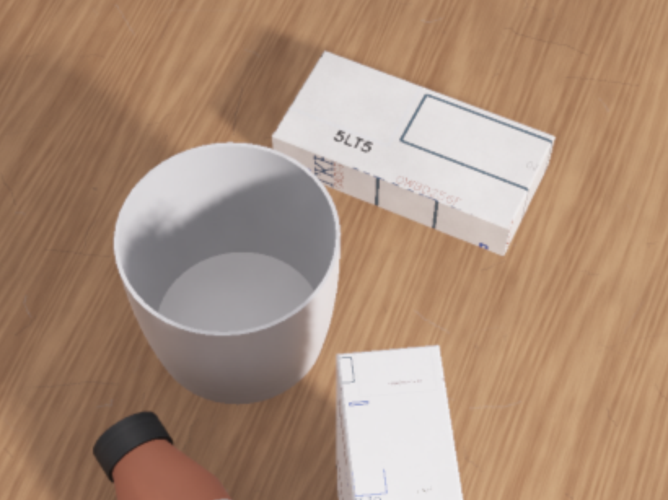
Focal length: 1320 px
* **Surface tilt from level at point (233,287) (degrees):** 0
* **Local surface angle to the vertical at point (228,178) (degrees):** 2
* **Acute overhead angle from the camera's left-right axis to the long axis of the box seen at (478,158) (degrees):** 26
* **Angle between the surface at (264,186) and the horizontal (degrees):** 87
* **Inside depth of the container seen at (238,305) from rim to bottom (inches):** 2.9
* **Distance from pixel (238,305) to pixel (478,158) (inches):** 5.0
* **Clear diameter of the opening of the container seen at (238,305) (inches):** 3.4
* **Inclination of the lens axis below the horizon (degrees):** 59
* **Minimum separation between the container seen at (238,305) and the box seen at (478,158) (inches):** 1.6
